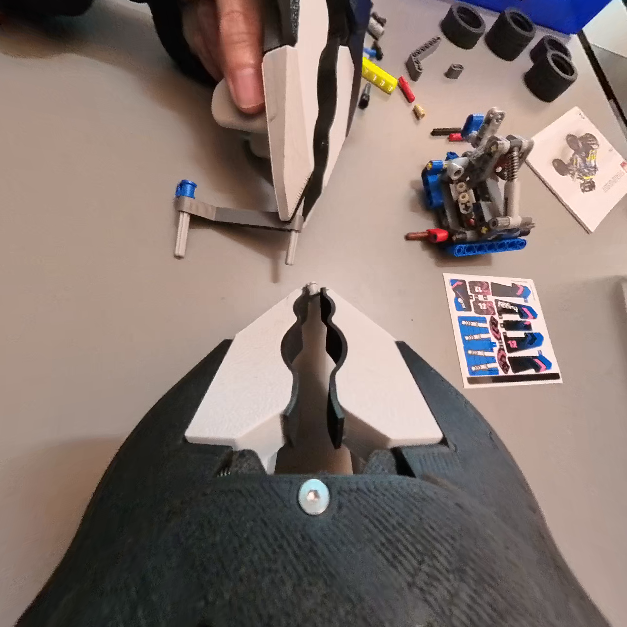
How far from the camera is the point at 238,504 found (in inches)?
1.91

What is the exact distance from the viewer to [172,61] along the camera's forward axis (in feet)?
0.579

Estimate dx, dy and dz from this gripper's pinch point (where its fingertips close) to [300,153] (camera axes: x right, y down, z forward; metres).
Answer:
(-0.006, -0.059, -0.032)

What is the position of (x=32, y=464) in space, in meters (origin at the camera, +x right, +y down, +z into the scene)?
(-0.113, 0.061, 0.106)

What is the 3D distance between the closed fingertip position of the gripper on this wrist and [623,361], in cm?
25.9

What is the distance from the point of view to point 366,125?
0.208 metres

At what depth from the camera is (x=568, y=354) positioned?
7.75 inches

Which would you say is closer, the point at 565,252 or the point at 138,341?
the point at 138,341

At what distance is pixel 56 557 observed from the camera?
3.95 inches

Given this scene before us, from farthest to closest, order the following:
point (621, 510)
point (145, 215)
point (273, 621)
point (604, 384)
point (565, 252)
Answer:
1. point (565, 252)
2. point (604, 384)
3. point (621, 510)
4. point (145, 215)
5. point (273, 621)

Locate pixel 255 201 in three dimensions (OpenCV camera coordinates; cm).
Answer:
(-3.6, -7.0, 16.5)

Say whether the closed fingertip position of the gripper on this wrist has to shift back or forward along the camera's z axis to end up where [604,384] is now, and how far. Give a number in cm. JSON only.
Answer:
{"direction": "forward", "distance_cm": 4.5}

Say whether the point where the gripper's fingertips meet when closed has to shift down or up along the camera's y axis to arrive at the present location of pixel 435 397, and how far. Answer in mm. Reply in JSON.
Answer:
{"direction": "down", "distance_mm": 38}

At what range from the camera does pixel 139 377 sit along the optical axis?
123 millimetres

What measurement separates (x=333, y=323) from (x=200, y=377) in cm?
5.1

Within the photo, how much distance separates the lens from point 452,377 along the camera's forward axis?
0.167 meters

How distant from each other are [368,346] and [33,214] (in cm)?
17.4

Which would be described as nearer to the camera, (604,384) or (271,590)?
(271,590)

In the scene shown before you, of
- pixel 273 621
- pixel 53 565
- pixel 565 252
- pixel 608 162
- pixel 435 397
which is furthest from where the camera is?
pixel 608 162

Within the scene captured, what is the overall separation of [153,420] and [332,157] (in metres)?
0.145

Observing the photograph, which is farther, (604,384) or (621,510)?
(604,384)

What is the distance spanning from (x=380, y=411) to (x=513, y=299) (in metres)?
0.188

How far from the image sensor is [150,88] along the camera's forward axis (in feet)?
0.546

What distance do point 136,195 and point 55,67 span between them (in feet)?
0.311

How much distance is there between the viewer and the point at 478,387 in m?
0.169

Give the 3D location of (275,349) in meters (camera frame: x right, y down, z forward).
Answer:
(-0.013, 0.012, 0.090)

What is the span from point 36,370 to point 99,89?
16.4 centimetres
